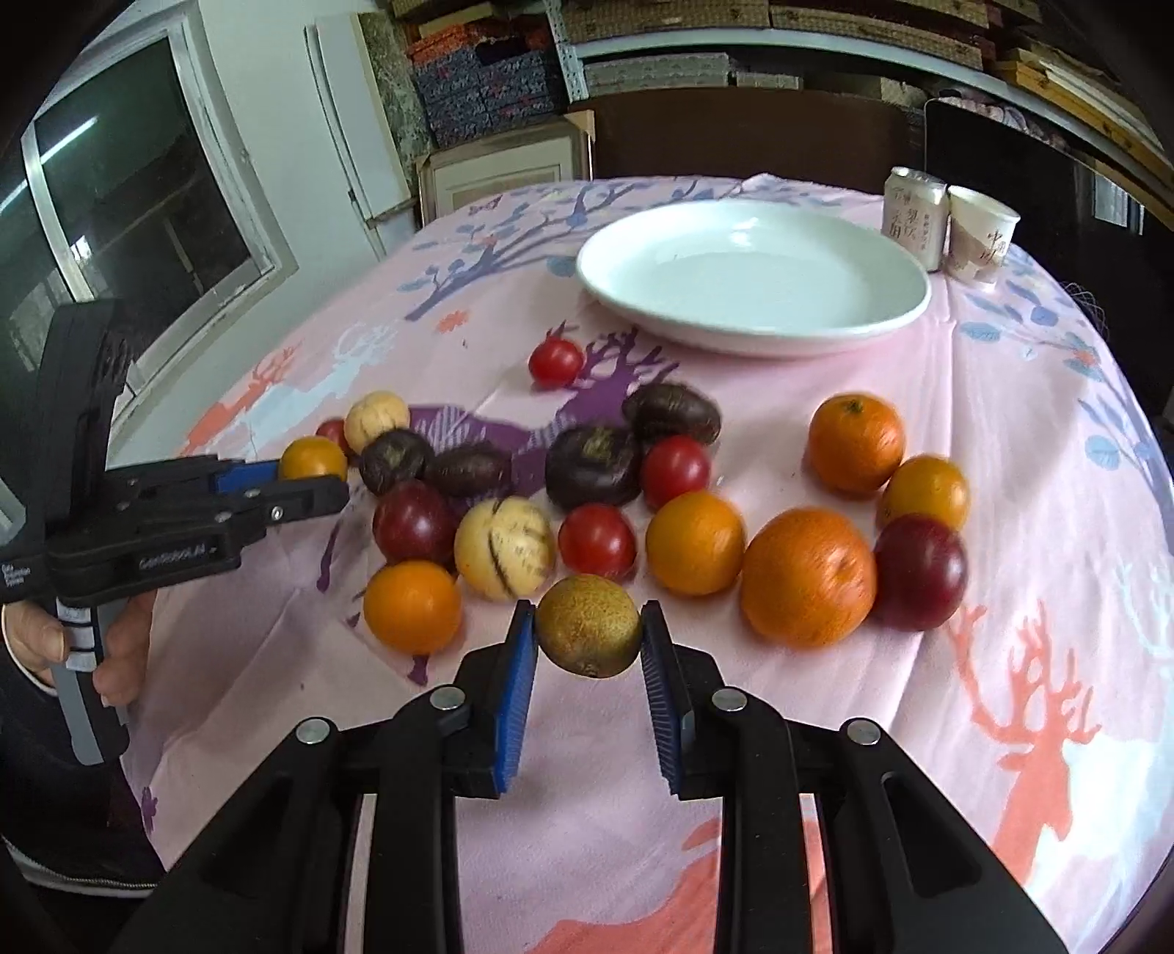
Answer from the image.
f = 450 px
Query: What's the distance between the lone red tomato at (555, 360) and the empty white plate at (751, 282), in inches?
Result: 6.6
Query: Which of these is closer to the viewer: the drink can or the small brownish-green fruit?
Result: small brownish-green fruit
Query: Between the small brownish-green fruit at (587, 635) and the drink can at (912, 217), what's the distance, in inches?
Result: 16.4
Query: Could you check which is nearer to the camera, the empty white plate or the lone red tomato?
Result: lone red tomato
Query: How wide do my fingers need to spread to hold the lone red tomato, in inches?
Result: 1.1
